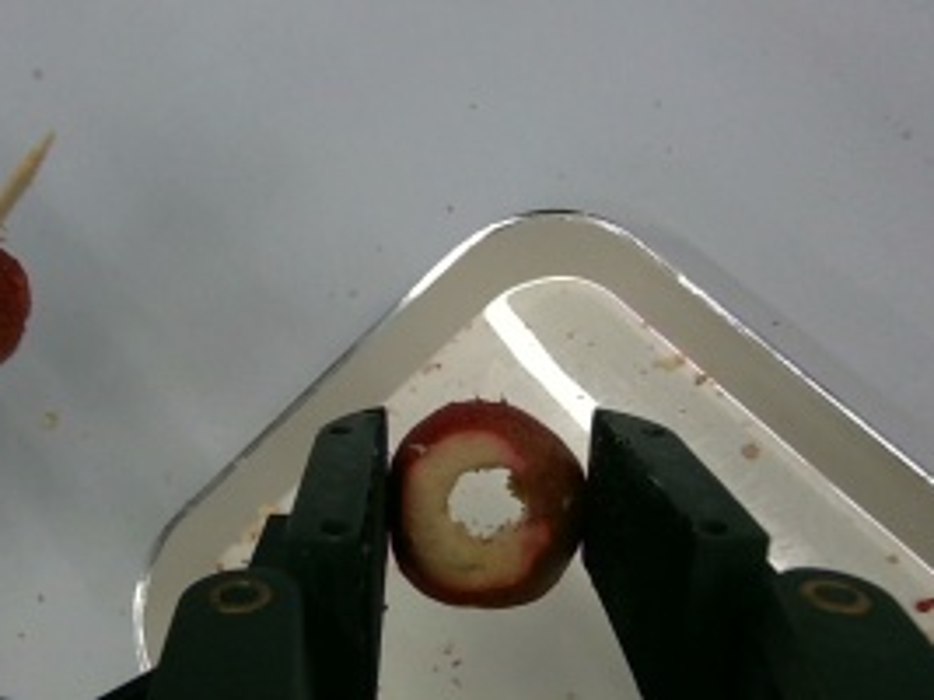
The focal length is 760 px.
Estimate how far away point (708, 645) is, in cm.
7.2
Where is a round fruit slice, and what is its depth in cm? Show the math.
Position in the image: (487, 558)
Edges: (478, 603), (491, 404)
Apparent span = √((491 − 478)² + (603 − 404)²) = 199 px
Real span ≈ 2.2 cm
Depth = focal length × real span / apparent span = 760 × 2.2 / 199 = 8.4 cm
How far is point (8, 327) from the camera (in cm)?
13.5
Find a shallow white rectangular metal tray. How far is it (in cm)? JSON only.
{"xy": [564, 323], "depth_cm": 18.6}
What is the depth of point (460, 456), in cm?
8.4
